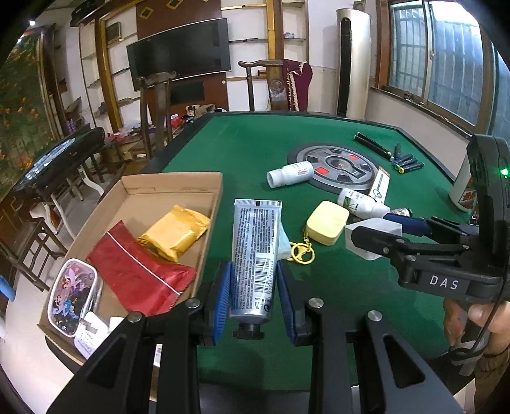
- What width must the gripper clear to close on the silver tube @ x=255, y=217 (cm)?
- approximately 2.5 cm
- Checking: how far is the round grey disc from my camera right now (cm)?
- approximately 38.3 cm
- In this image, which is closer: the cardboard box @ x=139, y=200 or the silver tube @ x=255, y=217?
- the silver tube
